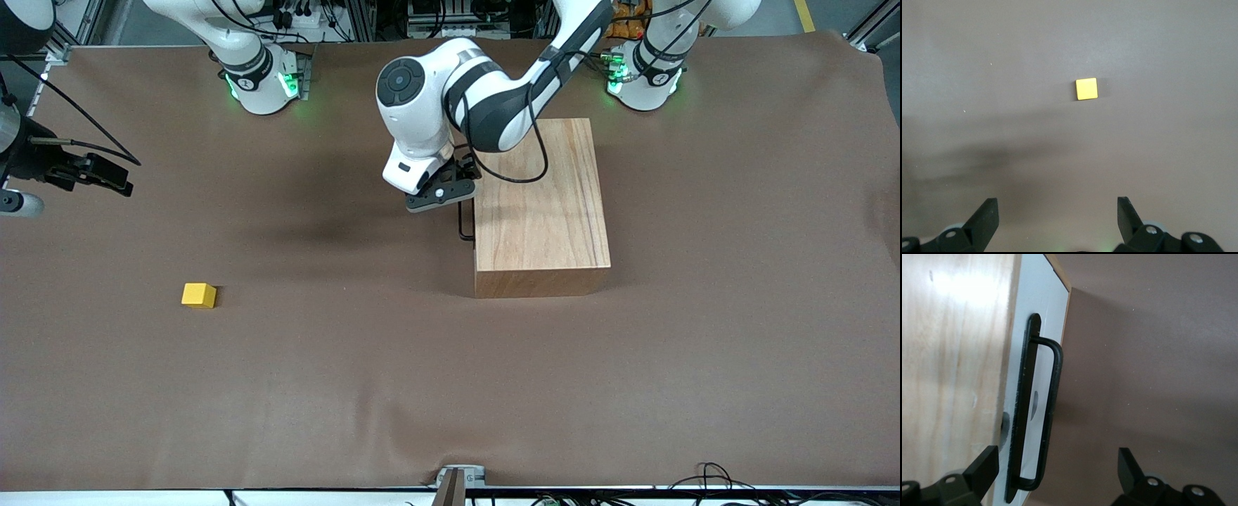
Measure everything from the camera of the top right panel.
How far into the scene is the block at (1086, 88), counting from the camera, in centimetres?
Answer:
It's about 54.1 cm away.
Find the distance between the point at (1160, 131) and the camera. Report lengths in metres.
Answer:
Close to 0.586 m.
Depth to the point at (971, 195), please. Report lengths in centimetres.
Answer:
About 62.7 cm from the camera.
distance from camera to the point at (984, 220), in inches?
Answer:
It's about 5.1 in away.
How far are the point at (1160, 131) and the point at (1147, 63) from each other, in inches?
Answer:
Close to 7.7 in.
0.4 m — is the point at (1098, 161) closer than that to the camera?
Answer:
No
